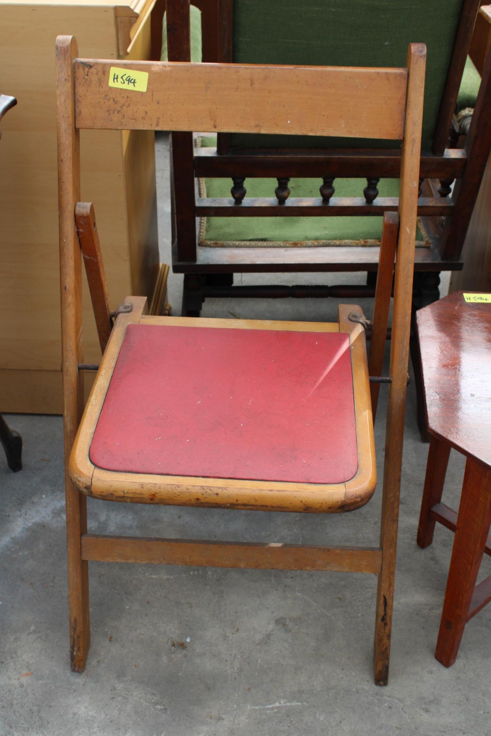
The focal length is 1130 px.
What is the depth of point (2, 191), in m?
1.68
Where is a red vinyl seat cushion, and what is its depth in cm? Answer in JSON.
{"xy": [230, 406], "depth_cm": 136.3}
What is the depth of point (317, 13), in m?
1.50
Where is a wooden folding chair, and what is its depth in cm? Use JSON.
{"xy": [233, 367], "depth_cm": 142.3}
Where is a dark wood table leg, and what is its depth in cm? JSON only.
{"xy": [433, 488], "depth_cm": 159.7}
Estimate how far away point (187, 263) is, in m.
1.75
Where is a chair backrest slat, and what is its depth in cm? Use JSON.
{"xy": [241, 97], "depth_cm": 138.6}
